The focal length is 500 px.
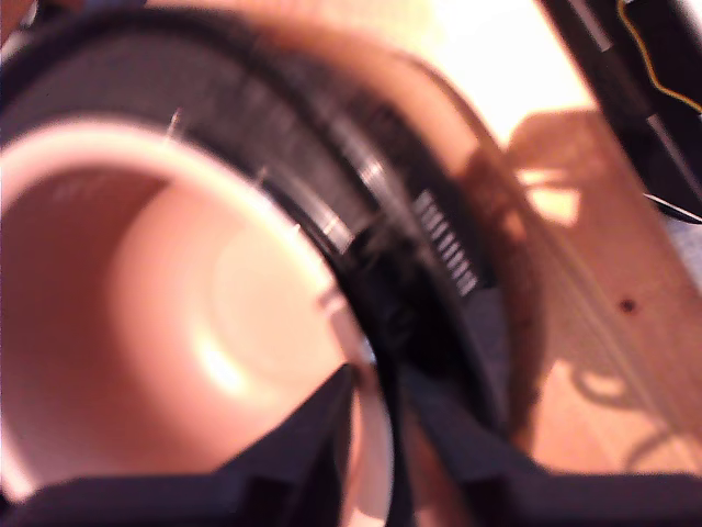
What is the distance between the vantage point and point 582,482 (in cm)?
5.6

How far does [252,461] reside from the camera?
8.4 centimetres

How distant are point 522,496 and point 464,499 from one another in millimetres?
20

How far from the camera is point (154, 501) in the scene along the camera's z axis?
5.5 cm

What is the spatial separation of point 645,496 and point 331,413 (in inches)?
2.35

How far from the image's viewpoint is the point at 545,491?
5.5 centimetres

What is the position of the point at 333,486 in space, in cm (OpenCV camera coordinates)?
(-0.4, 4.5, 10.1)

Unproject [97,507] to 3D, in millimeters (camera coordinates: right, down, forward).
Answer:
(-28, 27, 55)

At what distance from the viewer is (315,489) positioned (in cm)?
8.5

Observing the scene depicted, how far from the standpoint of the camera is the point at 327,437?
93mm

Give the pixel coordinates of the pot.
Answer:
(185, 318)

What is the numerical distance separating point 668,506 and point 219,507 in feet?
0.16

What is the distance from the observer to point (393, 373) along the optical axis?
0.13 meters

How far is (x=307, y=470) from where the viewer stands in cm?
8.1

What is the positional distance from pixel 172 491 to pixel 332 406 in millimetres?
50
